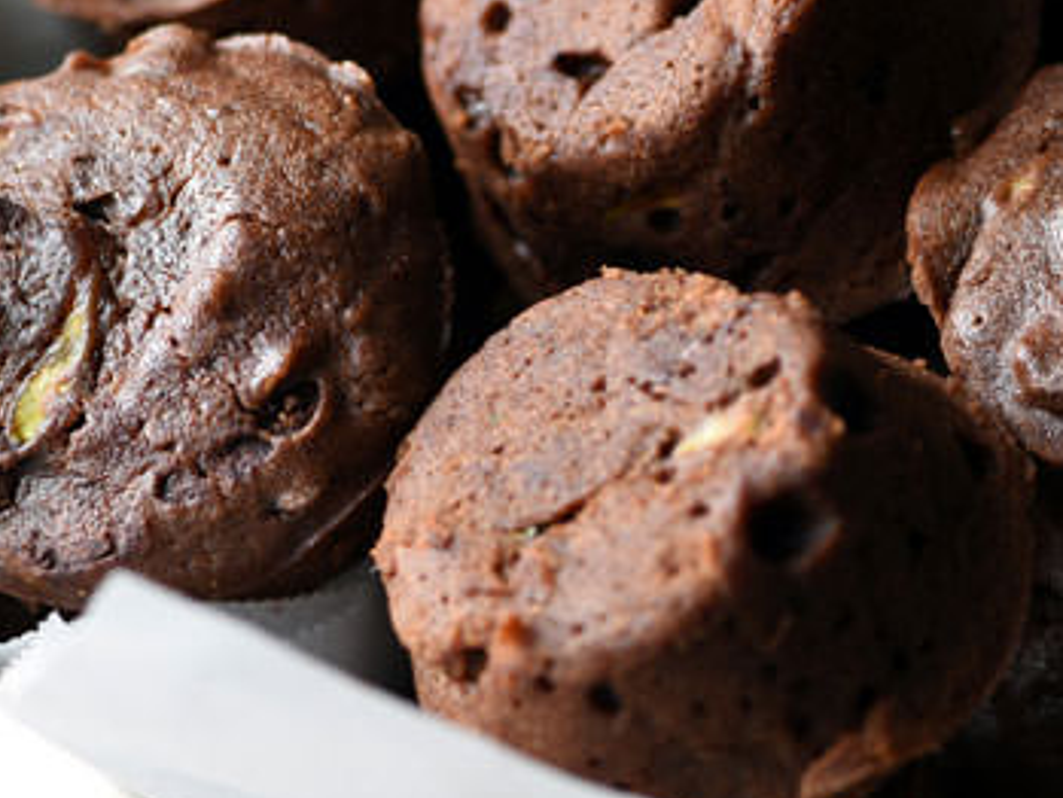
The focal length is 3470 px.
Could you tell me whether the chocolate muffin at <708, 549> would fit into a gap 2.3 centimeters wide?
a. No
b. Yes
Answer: a
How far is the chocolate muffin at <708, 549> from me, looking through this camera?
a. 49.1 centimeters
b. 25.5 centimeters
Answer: b
